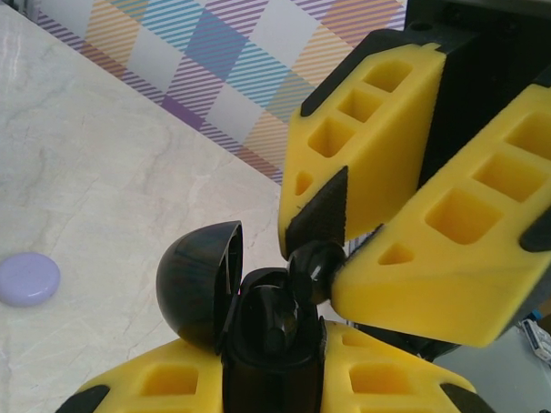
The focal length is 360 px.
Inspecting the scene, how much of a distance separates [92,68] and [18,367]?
0.491 meters

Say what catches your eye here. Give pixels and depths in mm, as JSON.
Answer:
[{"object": "black charging case", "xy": [268, 351], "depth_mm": 67}, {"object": "marble table", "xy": [94, 174], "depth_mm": 441}, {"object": "round lilac case", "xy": [25, 278], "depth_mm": 297}]

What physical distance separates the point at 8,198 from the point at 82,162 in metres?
0.103

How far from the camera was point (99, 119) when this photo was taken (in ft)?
1.695

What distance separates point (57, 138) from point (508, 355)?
87.5cm

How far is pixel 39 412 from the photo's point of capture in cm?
25.8

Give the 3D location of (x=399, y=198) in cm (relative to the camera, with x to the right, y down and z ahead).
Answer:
(3.9, -0.2, 11.4)

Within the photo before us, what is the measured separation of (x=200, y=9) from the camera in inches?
23.72

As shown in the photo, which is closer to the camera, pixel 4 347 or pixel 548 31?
pixel 548 31

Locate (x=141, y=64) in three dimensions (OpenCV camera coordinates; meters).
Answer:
(-0.254, -0.269, 0.672)

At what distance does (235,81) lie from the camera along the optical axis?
658mm

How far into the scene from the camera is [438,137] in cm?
11.0

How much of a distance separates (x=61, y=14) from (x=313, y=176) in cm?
77.0

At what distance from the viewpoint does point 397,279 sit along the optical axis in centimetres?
6.7

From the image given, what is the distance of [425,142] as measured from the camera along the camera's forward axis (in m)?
0.105

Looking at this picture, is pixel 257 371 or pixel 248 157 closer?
pixel 257 371

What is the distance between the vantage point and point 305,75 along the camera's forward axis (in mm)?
631

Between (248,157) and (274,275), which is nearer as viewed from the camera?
(274,275)
